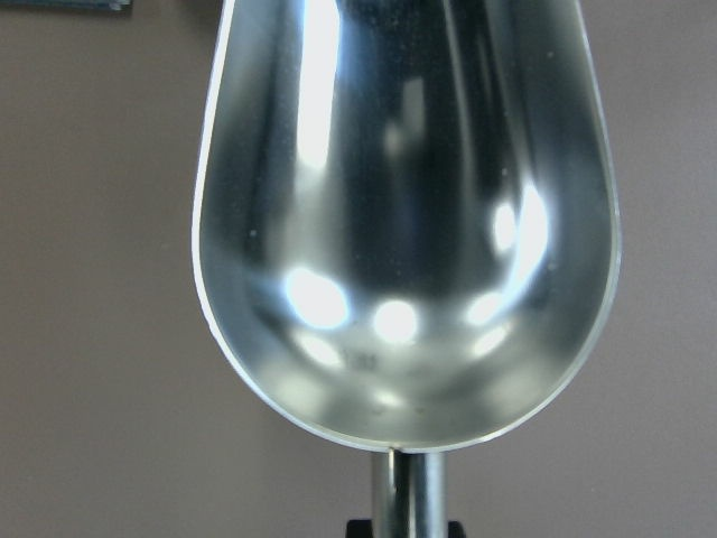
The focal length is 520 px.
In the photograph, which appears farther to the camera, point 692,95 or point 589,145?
point 692,95

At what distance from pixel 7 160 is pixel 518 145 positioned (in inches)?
14.06

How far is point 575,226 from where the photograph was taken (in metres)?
0.113

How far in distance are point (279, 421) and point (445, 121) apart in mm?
297

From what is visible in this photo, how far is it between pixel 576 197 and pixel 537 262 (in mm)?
17

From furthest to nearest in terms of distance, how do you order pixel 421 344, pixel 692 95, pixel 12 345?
pixel 12 345, pixel 692 95, pixel 421 344

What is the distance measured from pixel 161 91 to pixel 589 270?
1.018 feet

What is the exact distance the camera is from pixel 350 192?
0.117m

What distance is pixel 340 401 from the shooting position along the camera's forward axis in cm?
10.5

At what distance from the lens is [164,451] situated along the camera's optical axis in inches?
14.59

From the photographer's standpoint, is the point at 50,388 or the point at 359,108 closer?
the point at 359,108

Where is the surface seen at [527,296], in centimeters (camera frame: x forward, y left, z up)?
(11.3, -3.7, -0.6)

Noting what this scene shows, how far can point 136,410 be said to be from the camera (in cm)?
36.7

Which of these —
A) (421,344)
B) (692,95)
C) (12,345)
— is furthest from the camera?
(12,345)

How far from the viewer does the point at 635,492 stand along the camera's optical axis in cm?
36.8

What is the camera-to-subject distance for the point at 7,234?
1.153 feet

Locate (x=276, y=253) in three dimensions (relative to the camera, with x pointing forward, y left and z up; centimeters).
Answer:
(11.3, 1.8, 0.3)

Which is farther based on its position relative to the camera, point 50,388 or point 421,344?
point 50,388

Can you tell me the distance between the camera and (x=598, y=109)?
0.113m

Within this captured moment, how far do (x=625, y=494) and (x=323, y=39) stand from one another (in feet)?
1.267

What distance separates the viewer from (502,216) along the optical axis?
0.381 feet

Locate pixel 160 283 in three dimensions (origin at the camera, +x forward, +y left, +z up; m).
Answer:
(0.354, 0.136, -0.011)

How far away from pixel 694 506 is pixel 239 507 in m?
0.327
